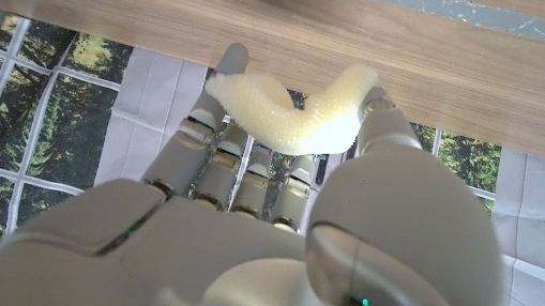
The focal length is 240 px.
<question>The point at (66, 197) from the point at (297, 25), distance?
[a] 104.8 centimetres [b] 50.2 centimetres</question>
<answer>[b]</answer>
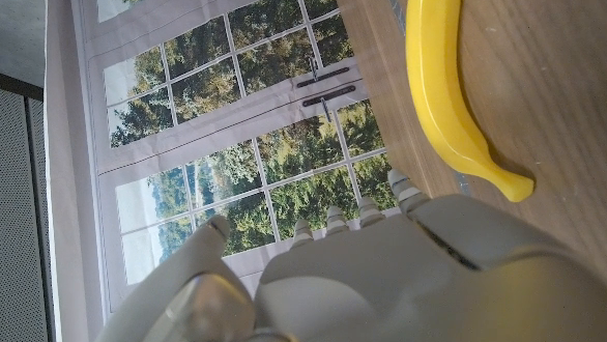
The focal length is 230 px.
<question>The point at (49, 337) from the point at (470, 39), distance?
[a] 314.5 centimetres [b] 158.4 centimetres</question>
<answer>[b]</answer>
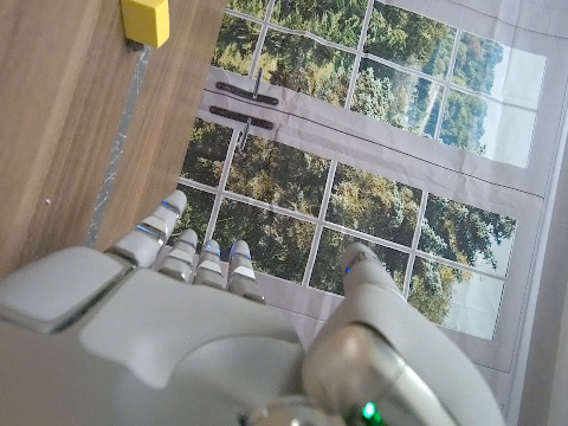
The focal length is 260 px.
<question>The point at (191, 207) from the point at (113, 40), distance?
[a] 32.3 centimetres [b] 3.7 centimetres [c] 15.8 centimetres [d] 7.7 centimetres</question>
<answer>[a]</answer>
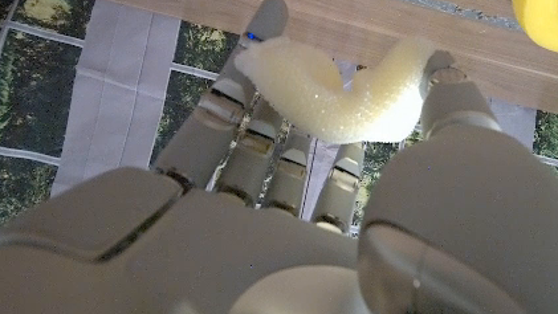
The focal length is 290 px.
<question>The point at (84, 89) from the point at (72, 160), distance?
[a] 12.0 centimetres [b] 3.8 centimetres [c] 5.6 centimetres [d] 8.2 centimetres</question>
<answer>[a]</answer>
